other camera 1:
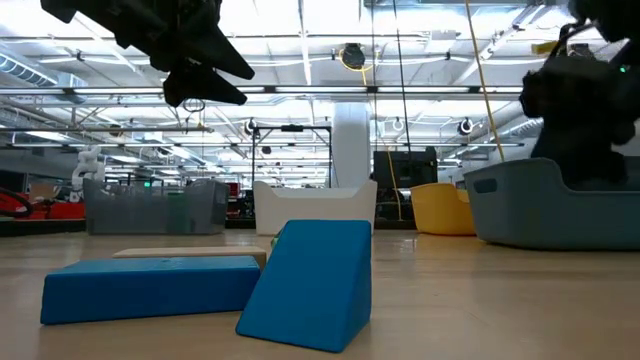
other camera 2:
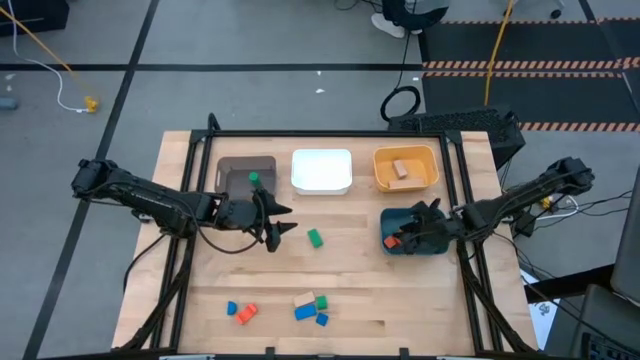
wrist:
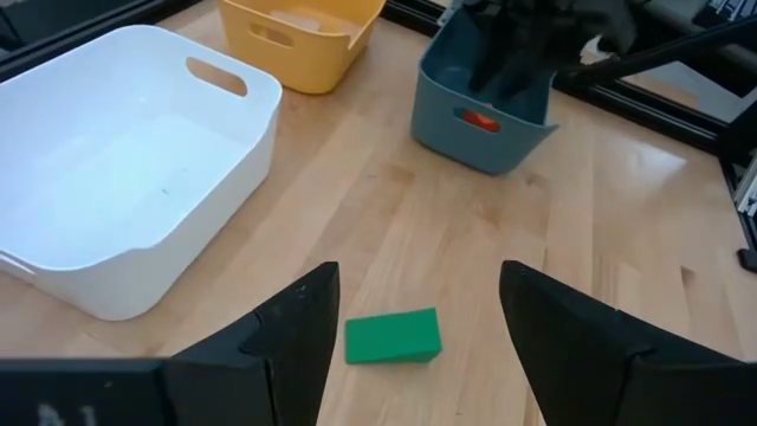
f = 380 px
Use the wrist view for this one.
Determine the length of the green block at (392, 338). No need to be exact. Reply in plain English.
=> Tip to tip, the green block at (392, 338) measures about 6 cm.
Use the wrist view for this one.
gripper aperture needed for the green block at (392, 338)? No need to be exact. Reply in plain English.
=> The span of the green block at (392, 338) from edge to edge is 3 cm.
